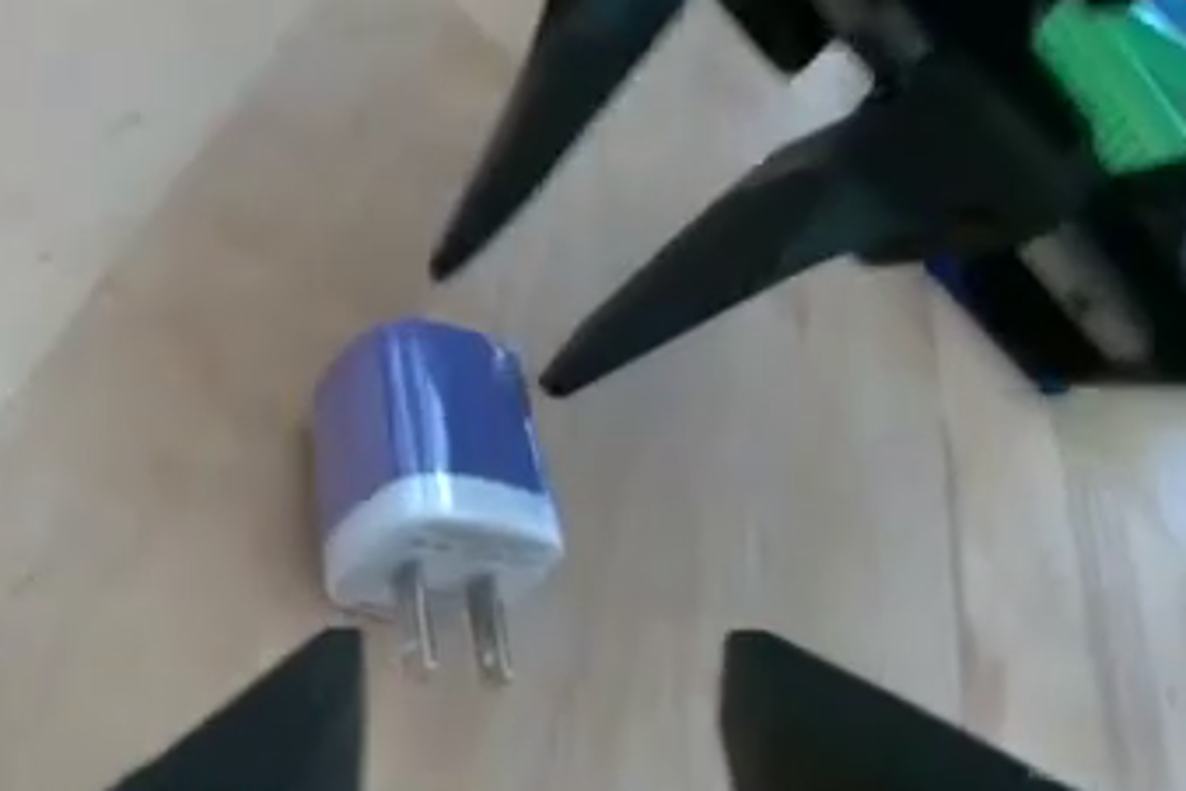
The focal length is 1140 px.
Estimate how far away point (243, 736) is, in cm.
8.0
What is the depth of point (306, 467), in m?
0.18
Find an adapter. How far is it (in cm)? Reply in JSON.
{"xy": [435, 460], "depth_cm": 15.2}
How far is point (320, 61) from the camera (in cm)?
23.6
